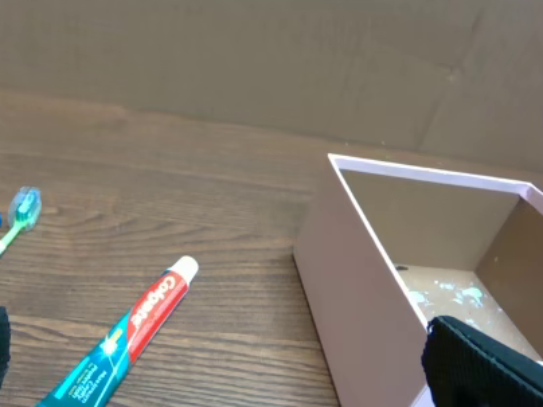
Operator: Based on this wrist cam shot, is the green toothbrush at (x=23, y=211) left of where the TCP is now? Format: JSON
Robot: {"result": true}
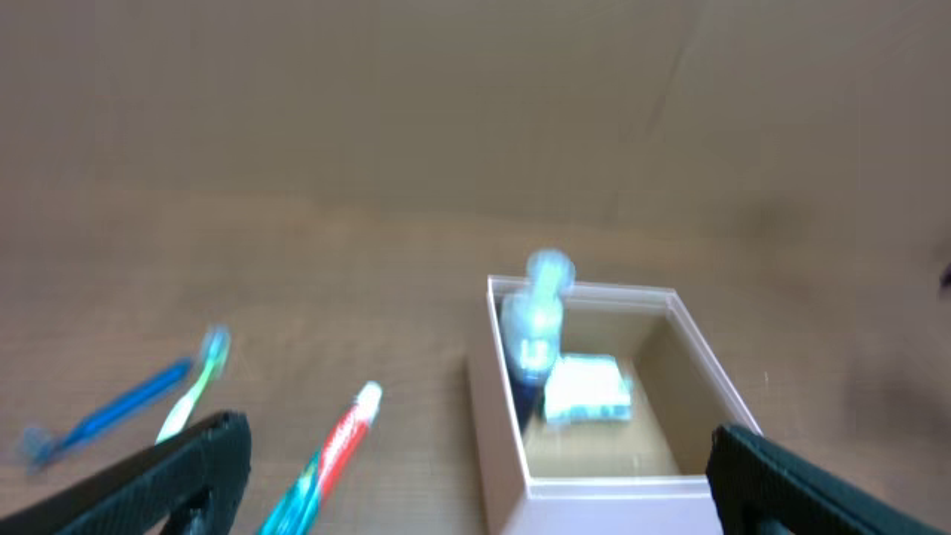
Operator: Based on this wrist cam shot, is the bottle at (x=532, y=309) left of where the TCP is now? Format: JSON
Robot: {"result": false}
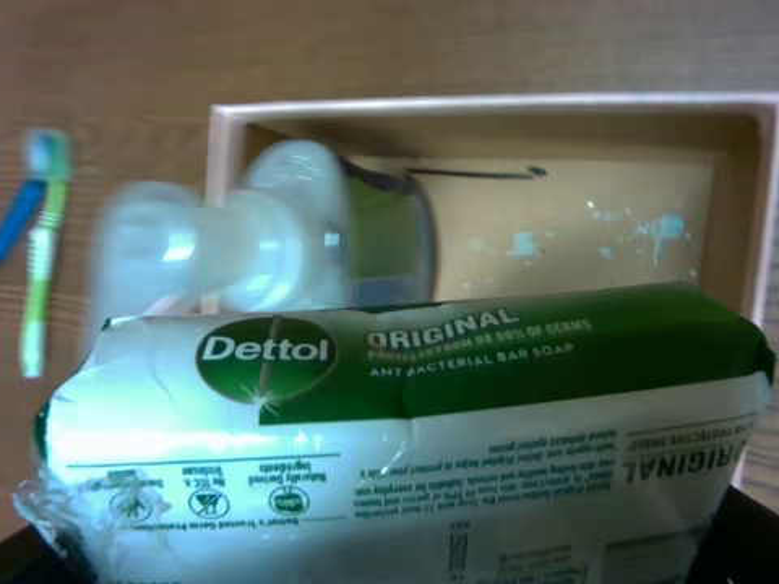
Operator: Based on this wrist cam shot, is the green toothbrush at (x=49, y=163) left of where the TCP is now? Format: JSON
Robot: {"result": true}
